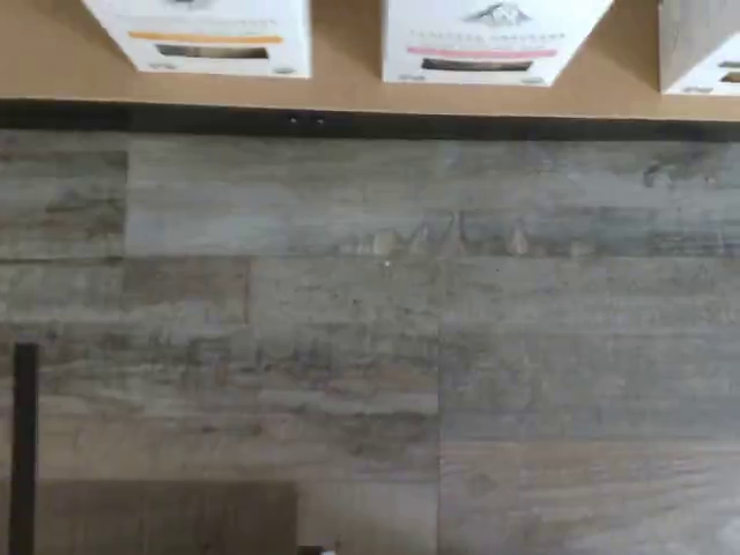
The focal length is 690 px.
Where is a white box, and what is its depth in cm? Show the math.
Position in the image: (224, 37)
Edge pixels: (113, 38), (309, 38)
Span in pixels = 309 - 113 = 196 px
Physical span ≈ 12.0 cm
Distance from the camera = focal length * physical span / span in pixels = 690 * 12.0 / 196 = 42.2 cm
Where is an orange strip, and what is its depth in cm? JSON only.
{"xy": [201, 39], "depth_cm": 43.3}
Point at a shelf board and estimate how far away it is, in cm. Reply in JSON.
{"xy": [58, 57], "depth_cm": 49.0}
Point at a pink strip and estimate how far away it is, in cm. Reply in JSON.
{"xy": [489, 54], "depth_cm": 43.4}
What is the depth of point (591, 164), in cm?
56.5
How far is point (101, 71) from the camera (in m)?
0.490
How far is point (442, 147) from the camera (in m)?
0.564
